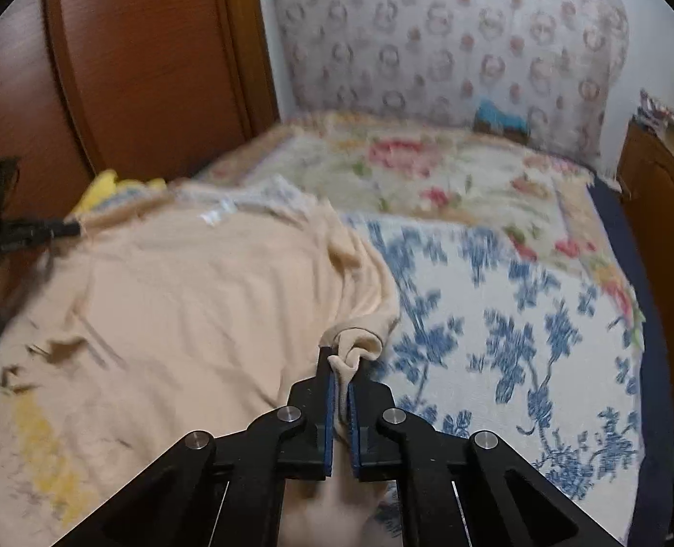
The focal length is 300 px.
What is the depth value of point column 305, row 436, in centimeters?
Its depth is about 7.5 cm.

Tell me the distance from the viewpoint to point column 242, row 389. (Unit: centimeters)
Around 13.7 cm.

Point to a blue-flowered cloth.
column 515, row 345

